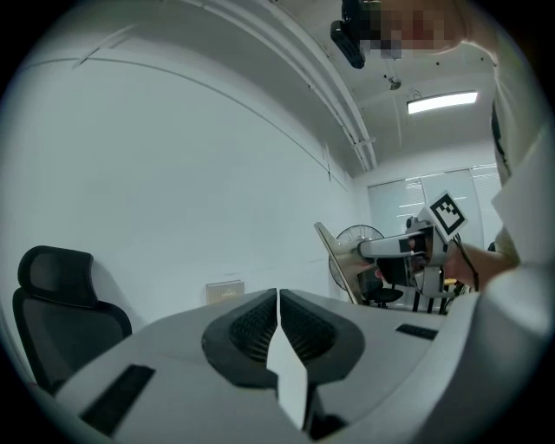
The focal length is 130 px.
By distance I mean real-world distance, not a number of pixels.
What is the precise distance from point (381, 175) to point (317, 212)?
2.24 metres

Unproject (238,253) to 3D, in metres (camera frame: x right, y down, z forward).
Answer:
(-0.201, 0.159, 0.637)

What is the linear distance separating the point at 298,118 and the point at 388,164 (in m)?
2.24

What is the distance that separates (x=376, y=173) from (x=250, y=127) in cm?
283.6

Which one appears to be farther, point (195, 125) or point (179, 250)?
point (195, 125)

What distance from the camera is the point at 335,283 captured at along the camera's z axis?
140.3 centimetres

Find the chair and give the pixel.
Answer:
(56, 296)

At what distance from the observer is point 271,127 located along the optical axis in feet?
3.11

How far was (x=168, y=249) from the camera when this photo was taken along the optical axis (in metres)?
0.42

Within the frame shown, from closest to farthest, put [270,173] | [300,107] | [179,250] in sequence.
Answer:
[179,250], [270,173], [300,107]

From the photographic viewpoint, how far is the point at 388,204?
2.13m

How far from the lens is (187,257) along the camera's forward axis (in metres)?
0.47

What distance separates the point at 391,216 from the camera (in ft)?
6.82

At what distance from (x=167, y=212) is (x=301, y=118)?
1827 mm

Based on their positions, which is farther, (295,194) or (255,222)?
(295,194)

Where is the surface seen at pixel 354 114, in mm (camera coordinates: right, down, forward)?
(979, -1393, 1248)

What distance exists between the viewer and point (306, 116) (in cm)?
155.4

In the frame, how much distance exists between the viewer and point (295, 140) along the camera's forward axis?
117.3cm
